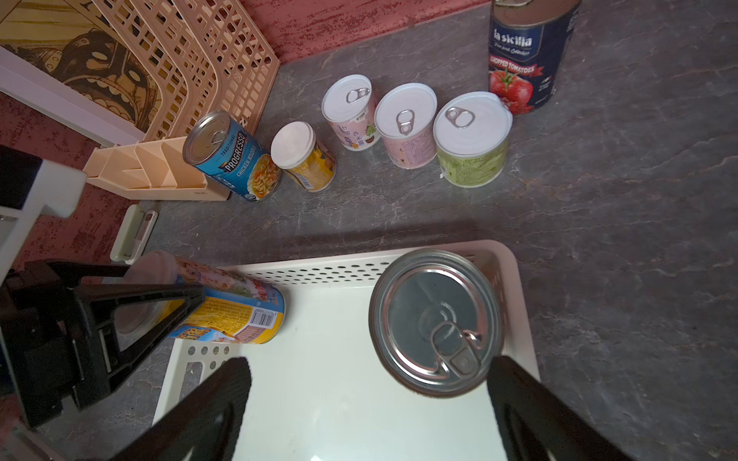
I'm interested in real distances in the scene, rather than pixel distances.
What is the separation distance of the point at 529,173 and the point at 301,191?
1.007ft

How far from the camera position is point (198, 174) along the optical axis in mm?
493

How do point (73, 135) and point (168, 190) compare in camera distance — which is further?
point (73, 135)

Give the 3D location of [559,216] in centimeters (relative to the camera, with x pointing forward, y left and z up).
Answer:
(26.2, -19.7, 0.9)

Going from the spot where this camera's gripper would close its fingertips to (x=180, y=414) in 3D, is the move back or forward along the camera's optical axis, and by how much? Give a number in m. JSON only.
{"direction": "back", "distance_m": 0.028}

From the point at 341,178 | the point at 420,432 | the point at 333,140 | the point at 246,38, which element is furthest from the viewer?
the point at 246,38

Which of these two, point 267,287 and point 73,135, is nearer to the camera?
point 267,287

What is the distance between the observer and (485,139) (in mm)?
257

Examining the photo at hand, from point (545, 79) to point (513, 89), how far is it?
0.03 m

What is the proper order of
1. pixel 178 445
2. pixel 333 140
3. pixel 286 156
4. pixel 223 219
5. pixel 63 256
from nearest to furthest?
pixel 178 445, pixel 286 156, pixel 333 140, pixel 223 219, pixel 63 256

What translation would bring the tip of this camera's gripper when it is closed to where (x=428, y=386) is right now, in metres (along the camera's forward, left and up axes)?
(0.063, -0.038, -0.041)

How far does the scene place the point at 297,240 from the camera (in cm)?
37.6

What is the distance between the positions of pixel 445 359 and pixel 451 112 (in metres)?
0.23

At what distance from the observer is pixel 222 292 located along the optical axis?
24.4 centimetres

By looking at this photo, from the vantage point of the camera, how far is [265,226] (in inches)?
16.17

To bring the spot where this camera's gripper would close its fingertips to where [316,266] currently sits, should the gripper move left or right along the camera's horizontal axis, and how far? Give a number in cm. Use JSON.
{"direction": "left", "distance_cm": 4.9}

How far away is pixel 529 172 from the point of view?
0.947 feet

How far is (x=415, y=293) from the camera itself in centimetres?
18.0

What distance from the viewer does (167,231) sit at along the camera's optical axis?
0.50 m

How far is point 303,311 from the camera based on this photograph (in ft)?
1.08

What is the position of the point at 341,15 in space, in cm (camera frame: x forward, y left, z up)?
(48.7, 4.3, 37.0)

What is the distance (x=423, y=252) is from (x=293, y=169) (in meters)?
0.23

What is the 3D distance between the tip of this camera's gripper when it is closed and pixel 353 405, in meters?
0.21

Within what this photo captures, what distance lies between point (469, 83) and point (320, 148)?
22.4 centimetres

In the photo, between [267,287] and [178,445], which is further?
[267,287]

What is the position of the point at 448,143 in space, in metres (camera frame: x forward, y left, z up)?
(0.271, -0.088, 0.080)

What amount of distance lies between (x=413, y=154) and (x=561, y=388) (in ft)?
0.84
